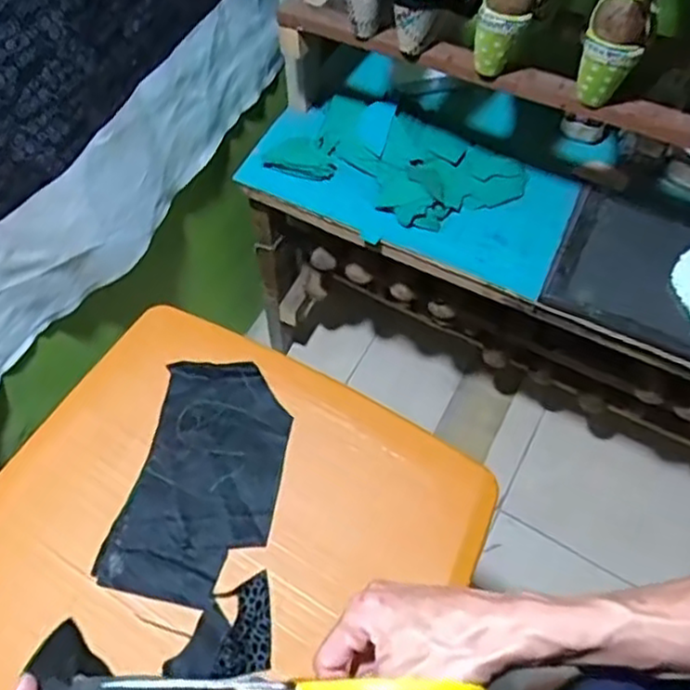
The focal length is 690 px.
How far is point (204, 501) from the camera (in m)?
0.743
